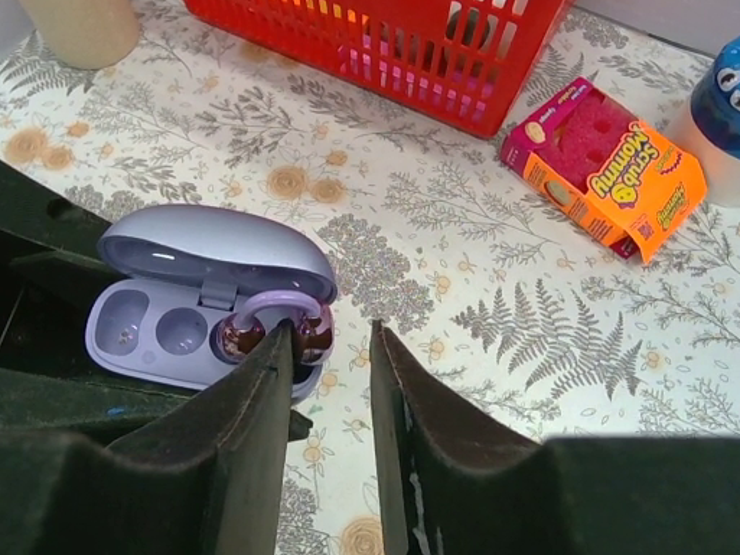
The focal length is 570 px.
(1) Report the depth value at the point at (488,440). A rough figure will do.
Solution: 8cm
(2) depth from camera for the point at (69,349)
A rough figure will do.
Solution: 17cm
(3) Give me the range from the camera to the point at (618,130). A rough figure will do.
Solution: 53cm
